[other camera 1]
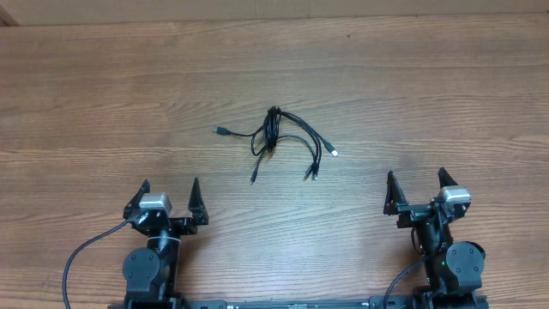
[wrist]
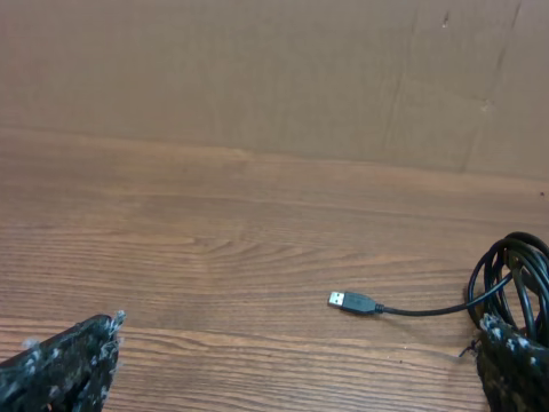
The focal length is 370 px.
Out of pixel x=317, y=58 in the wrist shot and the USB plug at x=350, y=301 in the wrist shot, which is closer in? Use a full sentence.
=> From the camera's viewpoint, the closer of pixel x=317, y=58 in the wrist shot and the USB plug at x=350, y=301 in the wrist shot is the USB plug at x=350, y=301 in the wrist shot.
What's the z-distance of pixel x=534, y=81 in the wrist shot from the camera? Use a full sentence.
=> The range from the camera to pixel x=534, y=81 in the wrist shot is 54.0 centimeters.
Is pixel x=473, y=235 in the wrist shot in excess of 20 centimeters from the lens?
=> yes
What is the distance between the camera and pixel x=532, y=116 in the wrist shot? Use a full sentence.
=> The distance between the lens and pixel x=532, y=116 in the wrist shot is 56.5 centimeters.
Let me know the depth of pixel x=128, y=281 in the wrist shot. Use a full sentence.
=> The depth of pixel x=128, y=281 in the wrist shot is 34.6 centimeters.
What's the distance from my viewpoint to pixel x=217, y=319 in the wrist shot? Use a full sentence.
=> From the lens, pixel x=217, y=319 in the wrist shot is about 31.1 centimeters away.
